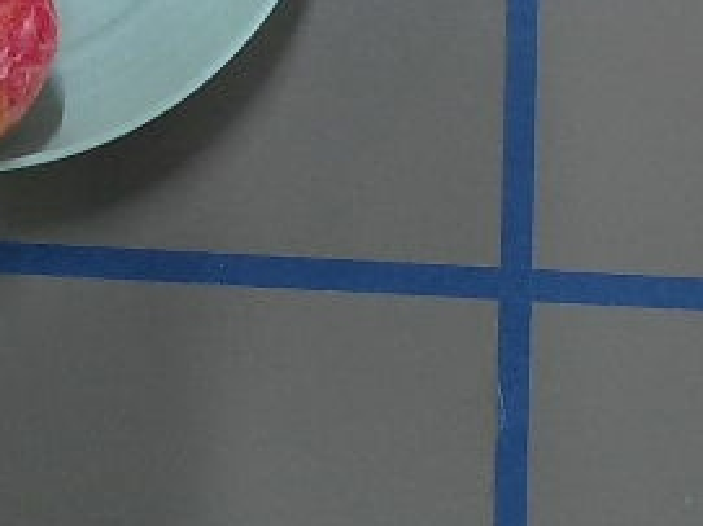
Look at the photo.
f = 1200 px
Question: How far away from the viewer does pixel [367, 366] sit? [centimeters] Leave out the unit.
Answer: 38.1

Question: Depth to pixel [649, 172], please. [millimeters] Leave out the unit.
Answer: 391

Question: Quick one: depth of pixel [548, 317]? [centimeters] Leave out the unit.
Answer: 38.6

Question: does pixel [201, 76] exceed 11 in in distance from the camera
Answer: Yes

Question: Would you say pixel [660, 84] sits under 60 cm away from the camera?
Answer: Yes

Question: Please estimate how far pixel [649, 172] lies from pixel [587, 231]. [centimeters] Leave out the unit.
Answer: 2.8

